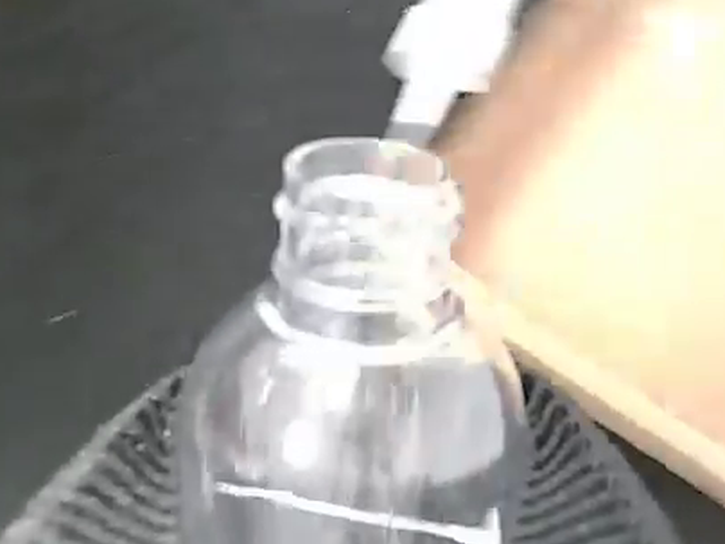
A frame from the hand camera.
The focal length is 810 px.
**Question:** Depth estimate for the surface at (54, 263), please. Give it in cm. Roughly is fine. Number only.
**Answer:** 23

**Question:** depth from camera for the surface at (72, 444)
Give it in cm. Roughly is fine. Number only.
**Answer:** 23

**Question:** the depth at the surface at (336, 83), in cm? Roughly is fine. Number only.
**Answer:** 24

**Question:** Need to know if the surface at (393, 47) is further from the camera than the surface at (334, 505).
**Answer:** Yep.

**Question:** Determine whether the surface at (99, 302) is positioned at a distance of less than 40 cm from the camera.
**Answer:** Yep.

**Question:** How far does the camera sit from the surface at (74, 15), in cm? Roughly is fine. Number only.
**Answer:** 24

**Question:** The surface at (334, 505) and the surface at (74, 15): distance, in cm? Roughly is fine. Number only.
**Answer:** 19

